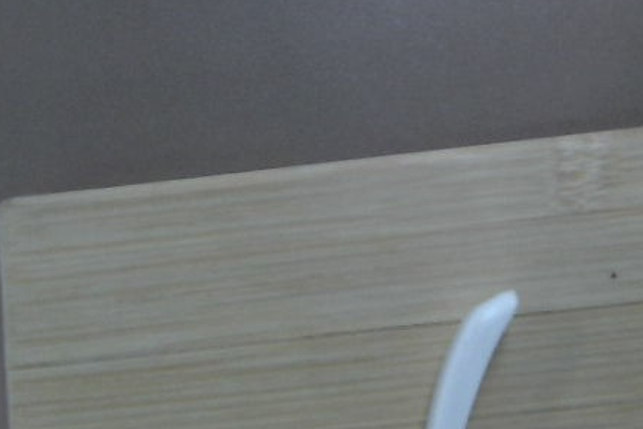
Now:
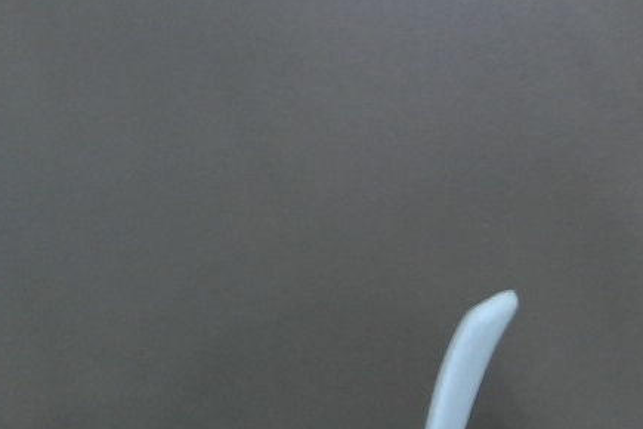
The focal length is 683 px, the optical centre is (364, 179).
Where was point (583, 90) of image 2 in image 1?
out of view
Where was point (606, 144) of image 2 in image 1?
out of view
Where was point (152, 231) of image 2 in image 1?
out of view
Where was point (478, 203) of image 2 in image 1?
out of view
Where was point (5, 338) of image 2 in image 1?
out of view
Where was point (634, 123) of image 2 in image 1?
out of view
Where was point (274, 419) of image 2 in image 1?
out of view
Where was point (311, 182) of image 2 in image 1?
out of view
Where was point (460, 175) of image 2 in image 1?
out of view
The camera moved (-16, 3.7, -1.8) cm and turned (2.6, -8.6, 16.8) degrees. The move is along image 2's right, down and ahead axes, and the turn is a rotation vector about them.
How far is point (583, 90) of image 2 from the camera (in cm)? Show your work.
Match in image 1: out of view, so can't triangulate
Estimated depth ~ 22.3 cm
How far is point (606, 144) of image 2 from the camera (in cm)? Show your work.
Match in image 1: out of view, so can't triangulate
Estimated depth ~ 21.9 cm
